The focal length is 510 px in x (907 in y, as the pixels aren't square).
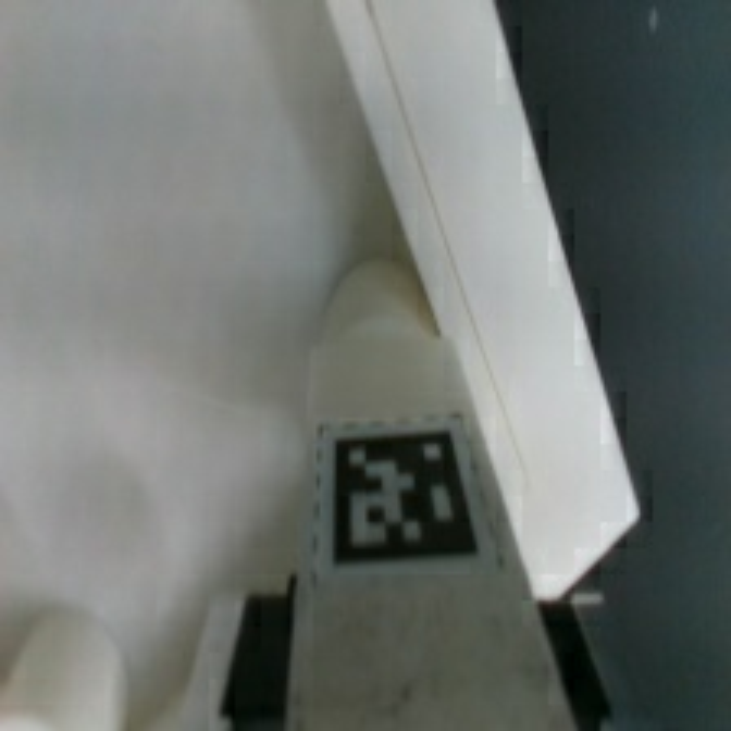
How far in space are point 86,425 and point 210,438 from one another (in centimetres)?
3.5

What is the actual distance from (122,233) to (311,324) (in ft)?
0.169

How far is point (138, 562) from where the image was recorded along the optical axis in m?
0.158

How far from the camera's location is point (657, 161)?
0.452 feet

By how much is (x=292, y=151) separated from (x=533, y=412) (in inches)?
2.77

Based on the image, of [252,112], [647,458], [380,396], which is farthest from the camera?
[647,458]

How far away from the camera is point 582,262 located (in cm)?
14.3

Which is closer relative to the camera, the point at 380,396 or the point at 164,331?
the point at 380,396

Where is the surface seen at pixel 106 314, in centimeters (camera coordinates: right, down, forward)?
(-7.2, -0.7, 14.1)

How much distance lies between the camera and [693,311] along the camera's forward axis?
147 millimetres

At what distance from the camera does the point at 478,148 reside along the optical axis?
10.7cm

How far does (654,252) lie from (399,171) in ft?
0.264

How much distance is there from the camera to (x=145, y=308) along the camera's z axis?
141 millimetres

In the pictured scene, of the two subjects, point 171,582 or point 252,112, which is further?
point 171,582

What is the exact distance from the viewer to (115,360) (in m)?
0.144

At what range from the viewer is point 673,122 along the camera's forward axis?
13.6cm

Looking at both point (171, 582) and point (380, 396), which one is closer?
point (380, 396)

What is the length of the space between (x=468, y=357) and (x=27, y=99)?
0.115 metres

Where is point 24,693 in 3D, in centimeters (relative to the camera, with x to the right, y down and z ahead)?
(-9.7, 5.3, 14.4)

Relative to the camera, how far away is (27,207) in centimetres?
13.5

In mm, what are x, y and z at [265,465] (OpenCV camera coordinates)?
(-31, 17, 152)

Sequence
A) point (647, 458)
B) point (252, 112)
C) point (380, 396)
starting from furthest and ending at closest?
point (647, 458) > point (252, 112) > point (380, 396)
